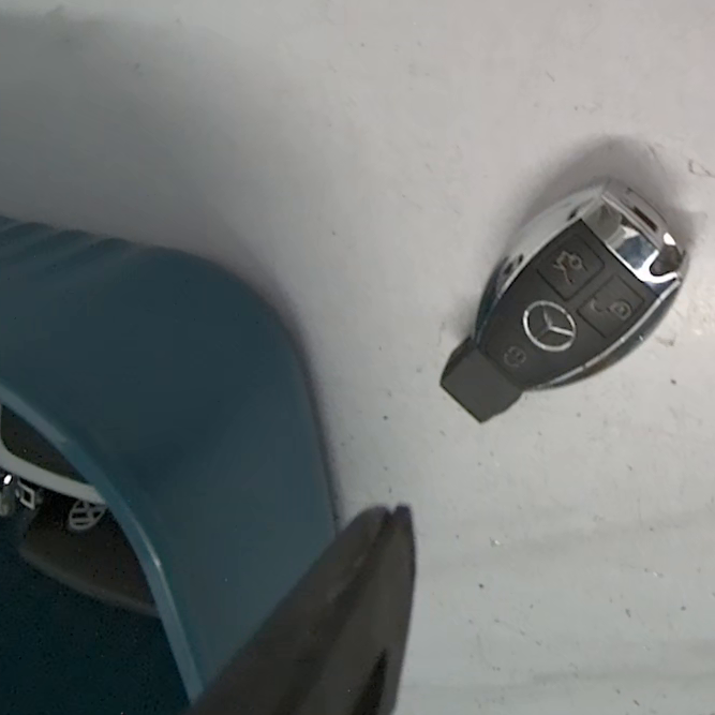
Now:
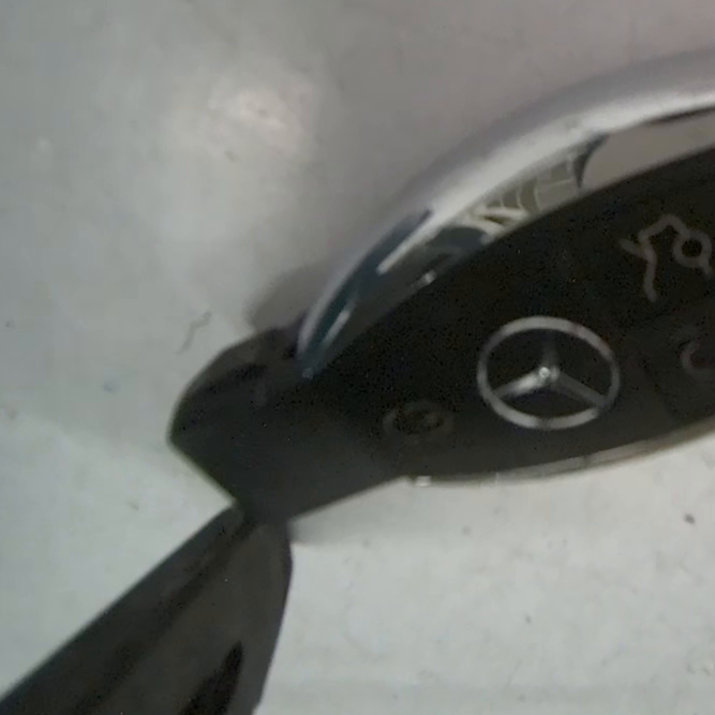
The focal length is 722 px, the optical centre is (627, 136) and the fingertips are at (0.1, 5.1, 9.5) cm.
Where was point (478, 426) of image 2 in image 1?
[535, 354]
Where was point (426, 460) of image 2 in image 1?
[525, 377]
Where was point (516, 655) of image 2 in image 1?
[635, 495]
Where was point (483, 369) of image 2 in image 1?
[527, 327]
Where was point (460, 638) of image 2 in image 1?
[603, 488]
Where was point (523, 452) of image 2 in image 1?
[557, 365]
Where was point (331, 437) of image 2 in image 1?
[490, 373]
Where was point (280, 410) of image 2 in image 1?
[467, 362]
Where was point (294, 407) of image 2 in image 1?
[471, 359]
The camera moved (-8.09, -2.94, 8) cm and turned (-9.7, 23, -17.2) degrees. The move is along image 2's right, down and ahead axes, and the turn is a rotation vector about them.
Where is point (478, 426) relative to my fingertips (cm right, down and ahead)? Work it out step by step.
Match in image 1: (535, 354)
Lens distortion: small
Corrected for the turn = (535, 354) rotated by (9.7, -23, 17.2) degrees = (166, 162)
Disparity in x = 166 - 478 = -312 px
Pixels from centre = 166 - 627 = -461 px
Depth = (focal length * move right - pixels from centre * move ahead) / disparity = (722 * (-8.09) - (-461) * 8) / (-312) = (-5840.98 - (-3688)) / (-312) = -2152.98 / (-312) = 6.9 cm
Right of the camera ~ -1.4 cm
Down from the camera ~ 2.6 cm
From the fingertips = (right, down, depth) - fingertips = (-1.4, 2.6, 6.9) - (0.1, 5.1, 9.5) = (-1.5, -2.5, -2.6) cm
Between the fingers? no
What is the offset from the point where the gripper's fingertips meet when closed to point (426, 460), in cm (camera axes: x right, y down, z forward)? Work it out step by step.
Match in image 1: (525, 377)
Lens distortion: small
Corrected for the turn = (525, 377) rotated by (9.7, -23, 17.2) degrees = (146, 184)
Disparity in x = 146 - 426 = -280 px
Pixels from centre = 146 - 627 = -481 px
Depth = (focal length * move right - pixels from centre * move ahead) / disparity = (722 * (-8.09) - (-481) * 8) / (-280) = (-5840.98 - (-3848)) / (-280) = -1992.98 / (-280) = 7.1 cm
Right of the camera ~ -2.0 cm
Down from the camera ~ 3.0 cm
From the fingertips = (right, down, depth) - fingertips = (-2.0, 3.0, 7.1) - (0.1, 5.1, 9.5) = (-2.1, -2.1, -2.4) cm
Between the fingers? no
